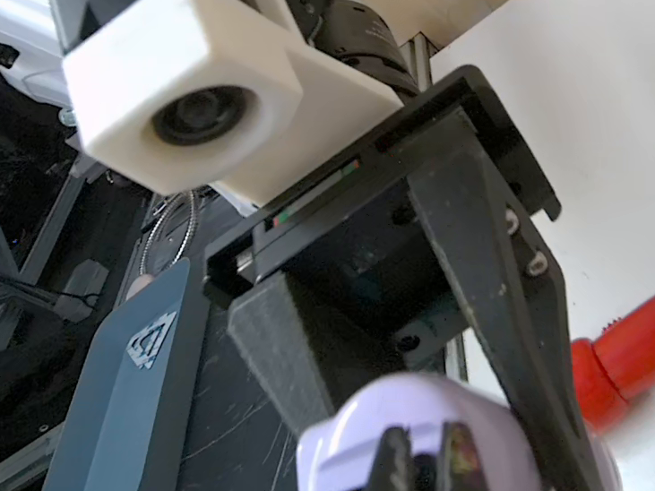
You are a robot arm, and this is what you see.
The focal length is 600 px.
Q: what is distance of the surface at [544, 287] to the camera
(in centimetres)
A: 16.9 centimetres
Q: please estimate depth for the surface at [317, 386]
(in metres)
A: 0.158 metres
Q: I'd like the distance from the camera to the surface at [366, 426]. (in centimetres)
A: 12.0 centimetres
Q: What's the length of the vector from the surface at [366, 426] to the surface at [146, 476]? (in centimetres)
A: 53.2 centimetres
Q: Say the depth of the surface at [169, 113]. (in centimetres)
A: 12.6 centimetres
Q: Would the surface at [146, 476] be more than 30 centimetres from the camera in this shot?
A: yes
